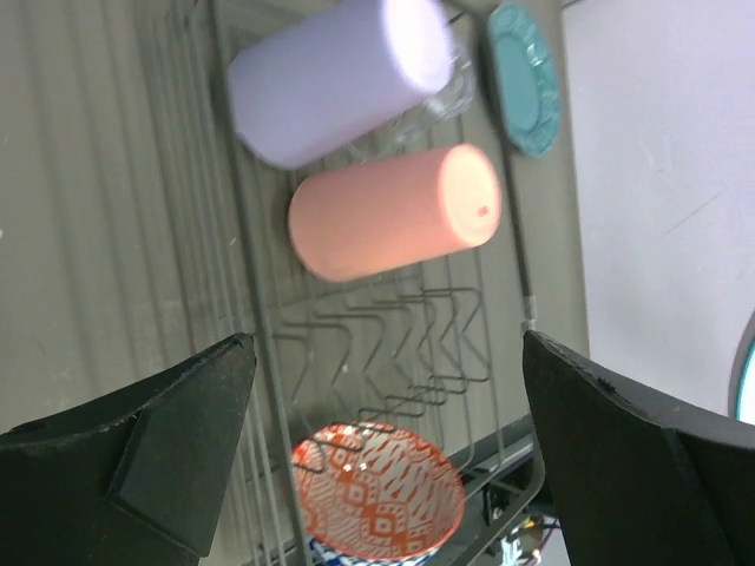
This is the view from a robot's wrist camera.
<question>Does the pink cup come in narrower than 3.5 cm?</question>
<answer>No</answer>
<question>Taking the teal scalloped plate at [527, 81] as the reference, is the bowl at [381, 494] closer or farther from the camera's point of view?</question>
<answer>closer</answer>
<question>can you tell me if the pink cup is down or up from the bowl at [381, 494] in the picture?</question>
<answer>up</answer>
